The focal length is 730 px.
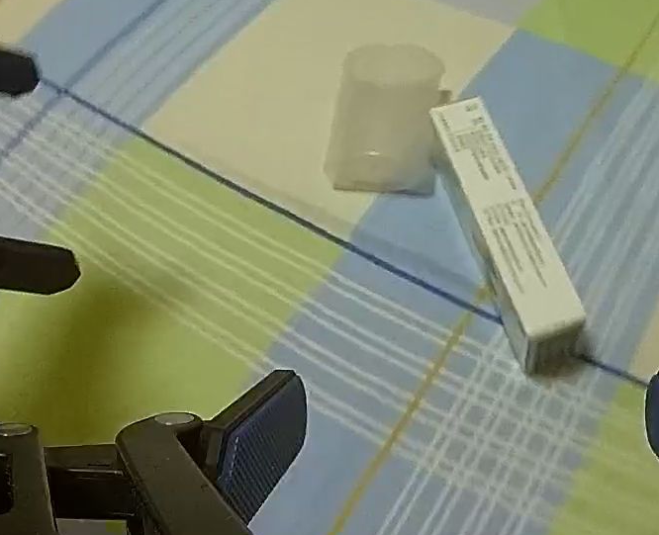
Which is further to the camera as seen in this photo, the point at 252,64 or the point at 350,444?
the point at 252,64

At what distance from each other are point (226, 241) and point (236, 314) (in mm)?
41

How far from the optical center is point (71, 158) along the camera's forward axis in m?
0.410

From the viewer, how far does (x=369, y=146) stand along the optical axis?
37.9 centimetres

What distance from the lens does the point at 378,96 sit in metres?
0.385

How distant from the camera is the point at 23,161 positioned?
414 mm

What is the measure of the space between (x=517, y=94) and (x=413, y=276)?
12.6 cm

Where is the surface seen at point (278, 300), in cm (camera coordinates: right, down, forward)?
(-2.4, 1.5, 34.7)

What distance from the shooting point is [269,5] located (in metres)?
0.451

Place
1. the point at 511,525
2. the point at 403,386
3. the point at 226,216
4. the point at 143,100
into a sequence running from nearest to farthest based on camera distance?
the point at 511,525, the point at 403,386, the point at 226,216, the point at 143,100

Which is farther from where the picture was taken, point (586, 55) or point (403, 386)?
point (586, 55)

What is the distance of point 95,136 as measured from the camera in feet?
1.362

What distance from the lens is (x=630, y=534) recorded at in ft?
0.880

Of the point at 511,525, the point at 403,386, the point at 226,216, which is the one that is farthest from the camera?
the point at 226,216

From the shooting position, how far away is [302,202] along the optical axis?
37.2 centimetres

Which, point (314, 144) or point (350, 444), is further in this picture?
point (314, 144)

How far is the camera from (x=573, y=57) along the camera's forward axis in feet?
1.301

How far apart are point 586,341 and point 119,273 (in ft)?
0.751

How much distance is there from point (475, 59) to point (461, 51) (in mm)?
11

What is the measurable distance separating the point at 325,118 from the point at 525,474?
21.5 cm

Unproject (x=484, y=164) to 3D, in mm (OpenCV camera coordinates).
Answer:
(69, -46, 321)

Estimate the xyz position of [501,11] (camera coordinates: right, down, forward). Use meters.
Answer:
(0.102, -0.156, 0.422)

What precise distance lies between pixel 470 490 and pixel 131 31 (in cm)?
35.1
